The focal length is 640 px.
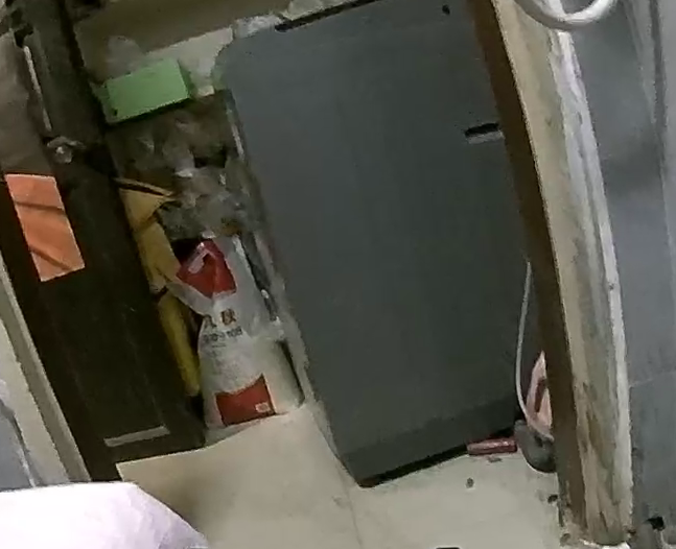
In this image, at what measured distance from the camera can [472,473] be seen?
1.141 metres

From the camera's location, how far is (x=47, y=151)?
1415mm

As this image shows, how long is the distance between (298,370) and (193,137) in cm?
70.3

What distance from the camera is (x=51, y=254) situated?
1.448 m

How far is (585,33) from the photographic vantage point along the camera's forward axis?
0.689 m

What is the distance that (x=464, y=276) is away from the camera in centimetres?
112.6

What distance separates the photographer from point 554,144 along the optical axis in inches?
28.94

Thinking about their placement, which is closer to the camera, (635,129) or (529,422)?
(635,129)

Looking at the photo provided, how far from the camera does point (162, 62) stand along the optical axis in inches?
73.30

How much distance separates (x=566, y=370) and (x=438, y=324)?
0.332 m

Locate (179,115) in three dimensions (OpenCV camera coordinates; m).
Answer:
(-0.446, -0.472, 1.782)

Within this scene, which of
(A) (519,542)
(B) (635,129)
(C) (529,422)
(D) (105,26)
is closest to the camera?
(B) (635,129)

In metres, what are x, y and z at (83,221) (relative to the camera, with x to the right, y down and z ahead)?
(-0.601, -0.144, 1.450)

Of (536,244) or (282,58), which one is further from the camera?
(282,58)

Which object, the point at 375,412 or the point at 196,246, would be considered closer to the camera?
the point at 375,412

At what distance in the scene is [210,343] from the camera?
162.4cm

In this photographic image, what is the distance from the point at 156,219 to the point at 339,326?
70.1 centimetres

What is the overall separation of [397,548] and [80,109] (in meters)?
1.233

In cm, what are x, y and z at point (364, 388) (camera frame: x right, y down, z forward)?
(4.7, 20.5, 114.3)

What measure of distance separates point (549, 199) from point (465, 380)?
19.52 inches

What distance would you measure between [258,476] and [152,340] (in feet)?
1.471

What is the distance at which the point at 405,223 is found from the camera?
43.14 inches

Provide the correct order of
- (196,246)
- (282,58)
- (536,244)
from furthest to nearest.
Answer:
(196,246), (282,58), (536,244)
